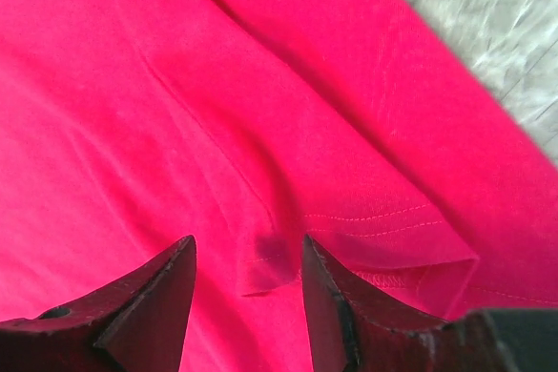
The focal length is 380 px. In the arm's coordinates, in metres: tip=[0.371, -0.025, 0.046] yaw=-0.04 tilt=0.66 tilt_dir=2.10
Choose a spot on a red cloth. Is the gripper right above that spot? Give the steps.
Red cloth: pixel (133, 111)
Spot straight below the gripper: (269, 224)
Gap right in the image: about -0.079 m
Gap up in the image: about 0.046 m
Image right, in the arm's axes = (cos(yaw), sin(yaw)) = (cos(-0.04), sin(-0.04)) = (0.999, -0.040)
Image up, in the arm's axes = (-sin(yaw), cos(yaw)) = (0.040, 0.999)
Move = gap right * image right + gap up * image up = -0.079 * (0.999, -0.040) + 0.046 * (0.040, 0.999) = (-0.077, 0.049) m
Goal = tip + move = (0.371, -0.025) + (-0.077, 0.049) = (0.294, 0.024) m
Length of the move = sqrt((-0.077)^2 + 0.049^2) = 0.091 m
Lined up (within 0.02 m)? 0.091 >= 0.02, so no
